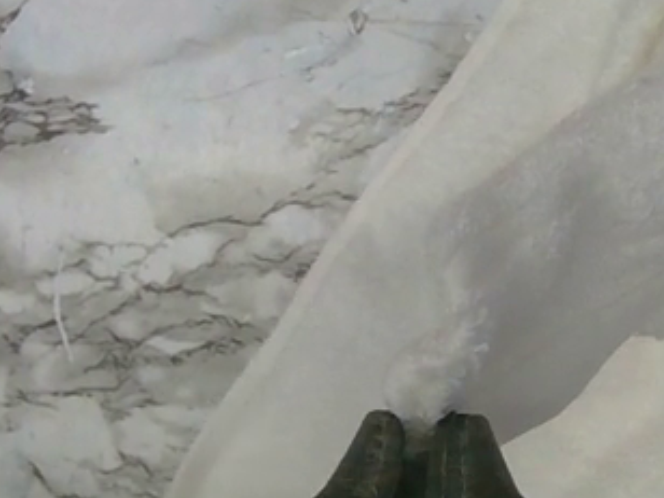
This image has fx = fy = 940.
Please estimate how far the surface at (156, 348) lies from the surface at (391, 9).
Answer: about 14.9 cm
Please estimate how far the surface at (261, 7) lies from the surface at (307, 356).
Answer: about 13.3 cm
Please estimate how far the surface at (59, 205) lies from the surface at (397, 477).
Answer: about 28.2 cm
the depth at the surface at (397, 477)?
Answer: about 11.3 cm
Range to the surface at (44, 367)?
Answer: about 37.4 cm
